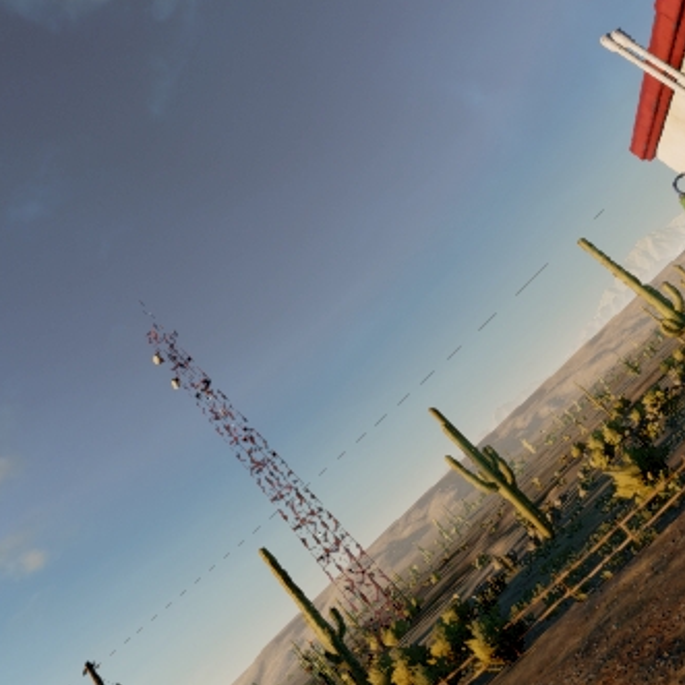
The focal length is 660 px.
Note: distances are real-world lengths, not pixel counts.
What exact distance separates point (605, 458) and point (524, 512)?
1402 cm

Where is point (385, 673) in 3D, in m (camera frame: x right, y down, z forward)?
(1.97, 14.80, 31.37)

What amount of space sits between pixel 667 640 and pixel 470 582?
199 feet

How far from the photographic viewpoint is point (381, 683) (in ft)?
101

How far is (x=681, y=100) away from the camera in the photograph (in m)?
5.65

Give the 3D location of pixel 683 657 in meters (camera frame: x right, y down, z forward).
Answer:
(5.03, 4.56, 10.27)

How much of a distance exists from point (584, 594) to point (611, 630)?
203 inches

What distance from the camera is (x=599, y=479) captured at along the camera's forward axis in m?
45.8

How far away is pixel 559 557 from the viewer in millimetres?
28752

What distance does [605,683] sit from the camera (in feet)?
39.5

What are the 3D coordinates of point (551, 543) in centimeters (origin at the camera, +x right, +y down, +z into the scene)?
(1061, 997, 3474)

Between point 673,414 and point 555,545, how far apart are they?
1139 centimetres

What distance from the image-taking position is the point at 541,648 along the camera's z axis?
61.9 feet

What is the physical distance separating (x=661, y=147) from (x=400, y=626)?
79646 millimetres

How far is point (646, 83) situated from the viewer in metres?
5.66

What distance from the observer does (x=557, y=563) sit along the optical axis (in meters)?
28.3

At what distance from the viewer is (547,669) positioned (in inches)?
649

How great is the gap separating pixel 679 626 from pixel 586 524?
74.5ft
